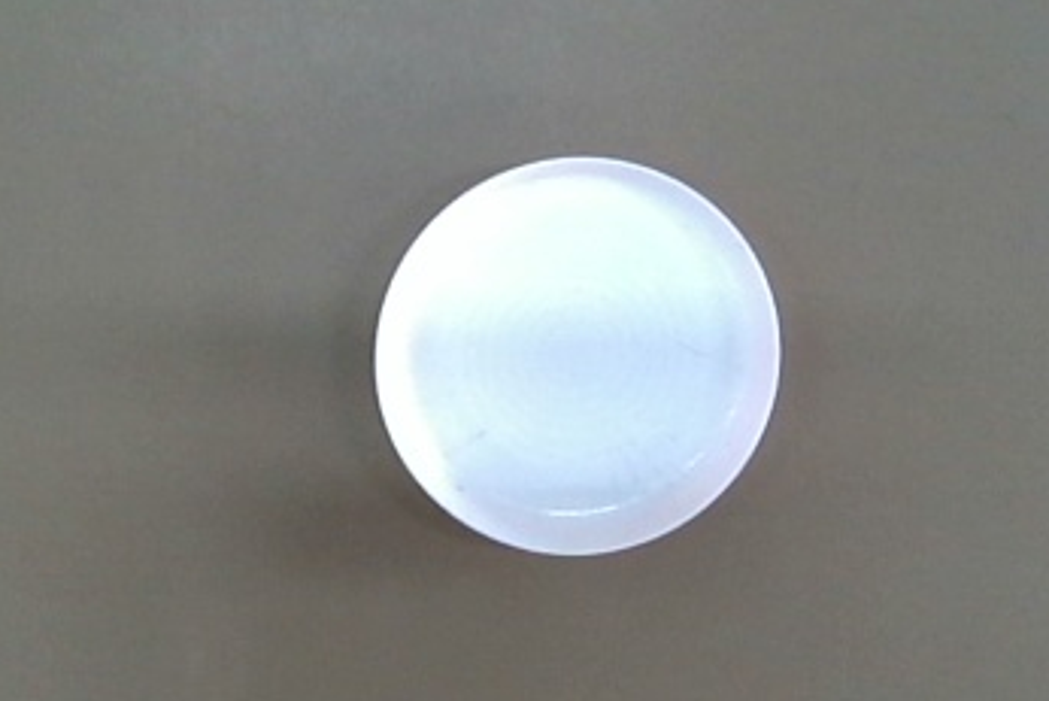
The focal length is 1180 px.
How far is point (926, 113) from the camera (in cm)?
53.5
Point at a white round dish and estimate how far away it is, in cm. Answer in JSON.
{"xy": [580, 317], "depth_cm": 54.4}
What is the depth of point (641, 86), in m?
0.532
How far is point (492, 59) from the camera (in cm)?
53.0
